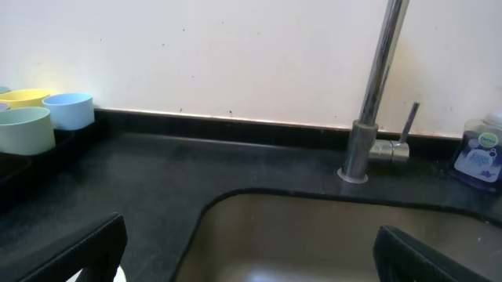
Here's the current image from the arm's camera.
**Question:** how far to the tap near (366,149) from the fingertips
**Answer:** 34 cm, roughly.

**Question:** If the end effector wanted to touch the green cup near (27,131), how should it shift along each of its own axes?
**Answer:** The gripper should go 33 cm left, 8 cm down and 26 cm forward.

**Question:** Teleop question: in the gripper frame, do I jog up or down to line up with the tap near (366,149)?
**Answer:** In the end effector's frame, pointing straight at the tap near (366,149) requires the gripper to move down.

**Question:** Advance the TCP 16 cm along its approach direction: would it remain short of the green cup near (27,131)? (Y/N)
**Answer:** Y

